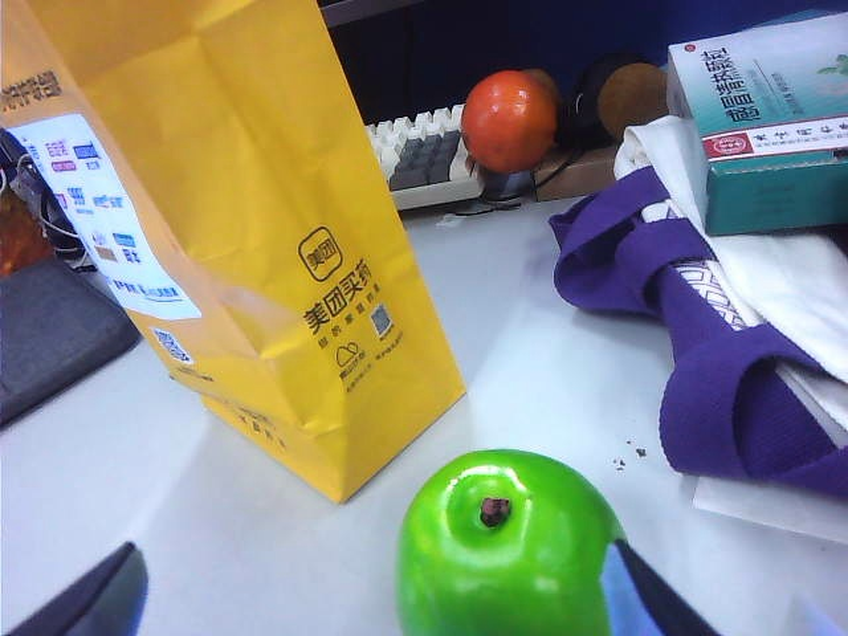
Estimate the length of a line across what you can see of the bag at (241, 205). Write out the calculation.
True span ~ 13.6 cm
Edges: (113, 291), (362, 126)
Span in the image = sqrt((362 - 113)**2 + (291 - 126)**2) = 299 px
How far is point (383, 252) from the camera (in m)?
0.271
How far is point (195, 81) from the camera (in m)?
0.204
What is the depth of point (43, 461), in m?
0.402
